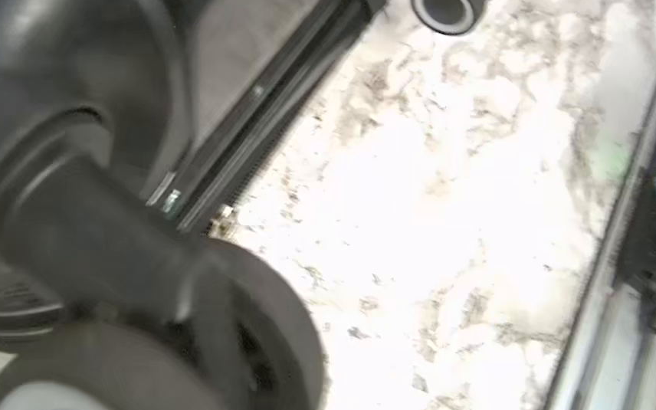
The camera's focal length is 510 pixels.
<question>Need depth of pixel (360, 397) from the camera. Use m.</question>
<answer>0.343 metres</answer>
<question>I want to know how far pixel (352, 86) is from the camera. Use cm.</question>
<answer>43.2 centimetres</answer>
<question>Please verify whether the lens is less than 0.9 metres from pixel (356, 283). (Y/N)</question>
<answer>Y</answer>
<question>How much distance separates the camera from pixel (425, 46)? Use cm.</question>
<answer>47.8 centimetres</answer>
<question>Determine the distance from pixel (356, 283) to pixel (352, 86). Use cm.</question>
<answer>15.3 centimetres</answer>
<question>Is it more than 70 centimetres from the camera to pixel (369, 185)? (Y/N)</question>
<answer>N</answer>
